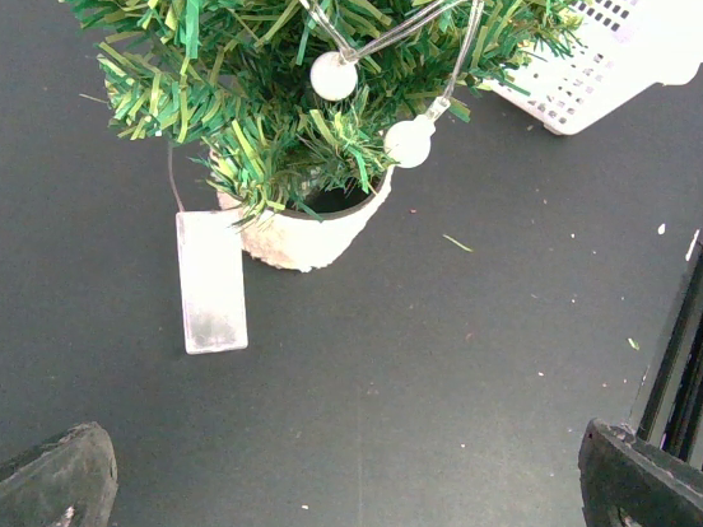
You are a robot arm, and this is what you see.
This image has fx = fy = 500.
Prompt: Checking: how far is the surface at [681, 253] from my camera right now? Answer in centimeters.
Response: ~42.2 centimeters.

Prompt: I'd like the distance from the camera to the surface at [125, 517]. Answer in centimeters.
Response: ~23.1 centimeters.

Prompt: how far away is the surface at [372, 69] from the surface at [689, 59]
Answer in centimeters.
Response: ~35.1 centimeters.

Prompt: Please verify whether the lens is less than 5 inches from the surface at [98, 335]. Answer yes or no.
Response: No.

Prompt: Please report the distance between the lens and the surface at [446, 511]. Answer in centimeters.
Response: ~26.8 centimeters.

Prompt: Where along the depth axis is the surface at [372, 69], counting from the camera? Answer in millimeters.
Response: ~164 millimeters.

